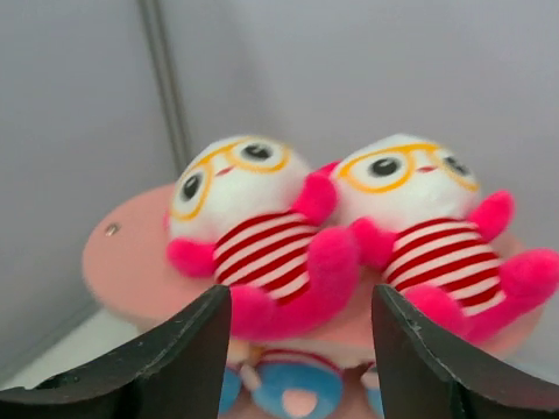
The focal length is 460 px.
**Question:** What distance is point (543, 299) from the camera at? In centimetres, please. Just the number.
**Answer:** 28.0

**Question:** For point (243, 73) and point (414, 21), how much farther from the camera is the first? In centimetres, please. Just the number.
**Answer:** 20.8

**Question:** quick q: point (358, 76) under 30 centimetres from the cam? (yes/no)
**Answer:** No.

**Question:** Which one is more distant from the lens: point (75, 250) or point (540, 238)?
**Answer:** point (75, 250)

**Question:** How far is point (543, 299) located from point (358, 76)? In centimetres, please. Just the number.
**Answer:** 41.2

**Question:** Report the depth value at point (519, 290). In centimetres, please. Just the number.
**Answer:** 28.0

